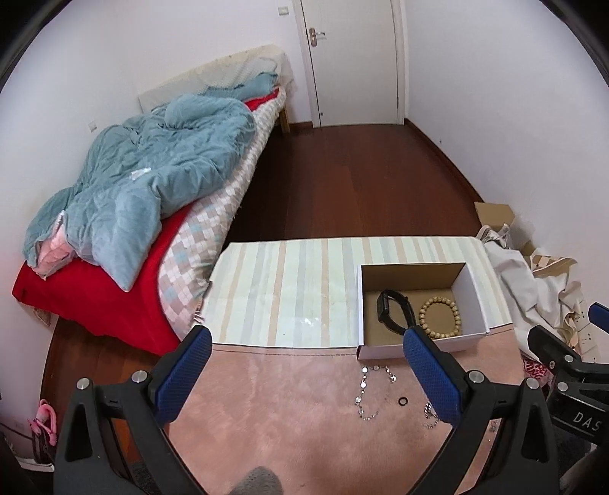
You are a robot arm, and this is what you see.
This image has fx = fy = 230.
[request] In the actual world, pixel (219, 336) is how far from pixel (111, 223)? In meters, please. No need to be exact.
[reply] I'd say 0.37 m.
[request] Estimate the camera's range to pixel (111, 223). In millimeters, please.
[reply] Estimated at 397 mm.
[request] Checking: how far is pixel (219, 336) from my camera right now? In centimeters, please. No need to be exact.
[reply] 36 cm or so.
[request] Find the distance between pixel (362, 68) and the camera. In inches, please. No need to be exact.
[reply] It's roughly 62 in from the lens.
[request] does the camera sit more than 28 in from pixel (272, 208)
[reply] yes
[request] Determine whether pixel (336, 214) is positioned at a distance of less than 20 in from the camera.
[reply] no
